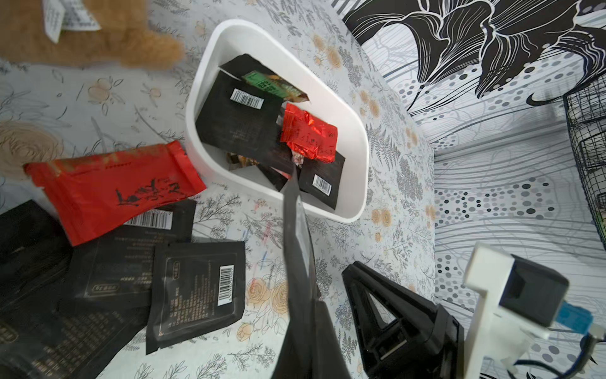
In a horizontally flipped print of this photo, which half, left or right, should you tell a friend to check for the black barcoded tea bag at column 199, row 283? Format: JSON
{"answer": "right"}
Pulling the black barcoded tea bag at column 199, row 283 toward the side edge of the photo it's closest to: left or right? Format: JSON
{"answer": "left"}
